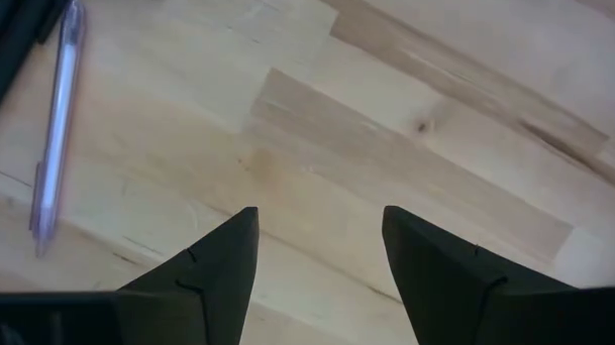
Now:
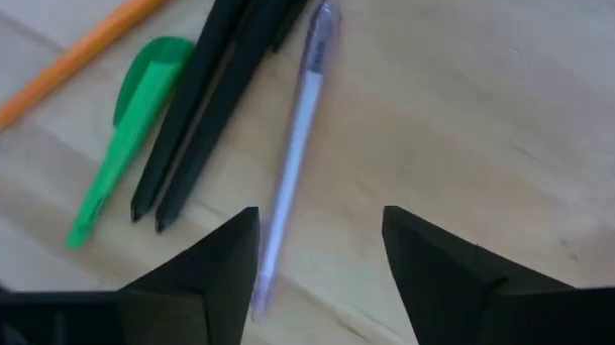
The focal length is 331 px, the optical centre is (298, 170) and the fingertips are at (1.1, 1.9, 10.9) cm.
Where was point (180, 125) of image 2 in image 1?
out of view
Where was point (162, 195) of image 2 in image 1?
out of view
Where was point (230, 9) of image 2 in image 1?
[3, 16]
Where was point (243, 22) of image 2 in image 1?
[13, 20]
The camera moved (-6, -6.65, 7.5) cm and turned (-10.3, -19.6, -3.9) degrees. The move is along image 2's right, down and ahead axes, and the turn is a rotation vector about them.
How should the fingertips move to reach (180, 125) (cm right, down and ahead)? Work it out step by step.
Match in image 1: out of view, so can't triangulate
Estimated depth: about 13.5 cm
Right of the camera = (x - centre x) * depth / focal length = (180 - 298) * 13.5 / 331 = -4.8 cm
Down from the camera = (y - centre y) * depth / focal length = (125 - 170) * 13.5 / 331 = -1.8 cm
From the fingertips = (right, down, depth) - fingertips = (-4.8, -1.8, 13.5) - (1.1, 1.9, 10.9) = (-5.9, -3.7, 2.6) cm
Between the fingers? no
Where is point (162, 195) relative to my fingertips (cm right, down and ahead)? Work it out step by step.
Match in image 1: out of view, so can't triangulate
Estimated depth: about 15.7 cm
Right of the camera = (x - centre x) * depth / focal length = (162 - 298) * 15.7 / 331 = -6.5 cm
Down from the camera = (y - centre y) * depth / focal length = (195 - 170) * 15.7 / 331 = 1.2 cm
From the fingertips = (right, down, depth) - fingertips = (-6.5, 1.2, 15.7) - (1.1, 1.9, 10.9) = (-7.6, -0.7, 4.8) cm
Between the fingers? no
